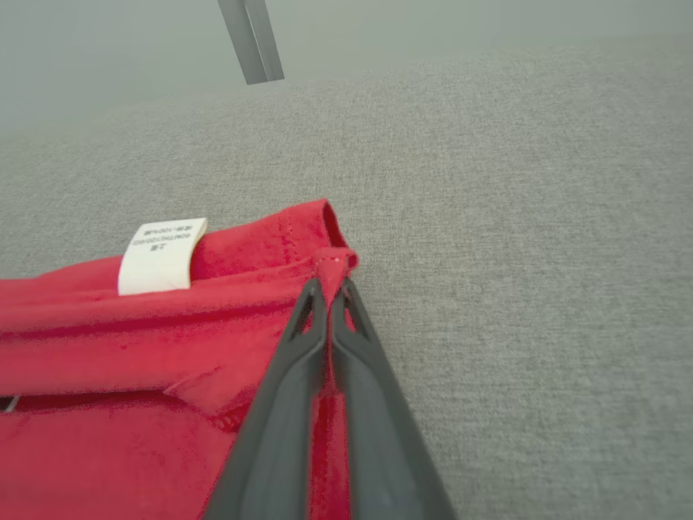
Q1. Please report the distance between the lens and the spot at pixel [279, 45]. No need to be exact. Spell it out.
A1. Five hundred seventy-five millimetres

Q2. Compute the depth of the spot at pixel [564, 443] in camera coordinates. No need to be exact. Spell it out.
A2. One hundred eight millimetres

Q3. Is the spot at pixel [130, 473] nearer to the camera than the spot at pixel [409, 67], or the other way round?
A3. The spot at pixel [130, 473]

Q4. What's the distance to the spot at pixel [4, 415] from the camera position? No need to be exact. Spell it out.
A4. One hundred sixteen millimetres

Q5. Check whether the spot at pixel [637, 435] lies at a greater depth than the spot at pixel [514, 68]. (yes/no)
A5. No

